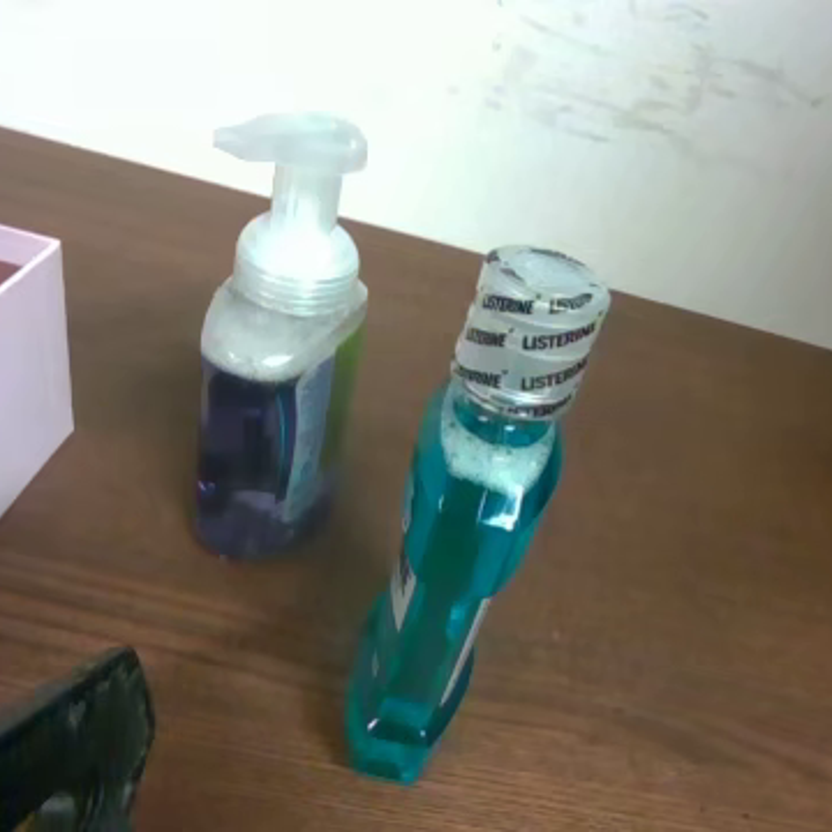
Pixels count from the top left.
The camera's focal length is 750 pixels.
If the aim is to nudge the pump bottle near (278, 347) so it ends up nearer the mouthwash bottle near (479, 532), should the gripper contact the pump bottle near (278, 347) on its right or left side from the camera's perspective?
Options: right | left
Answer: left
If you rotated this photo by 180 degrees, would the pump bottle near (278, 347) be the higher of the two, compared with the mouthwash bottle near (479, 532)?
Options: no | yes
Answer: no
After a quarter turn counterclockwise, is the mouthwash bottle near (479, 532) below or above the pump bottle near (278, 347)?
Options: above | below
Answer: above
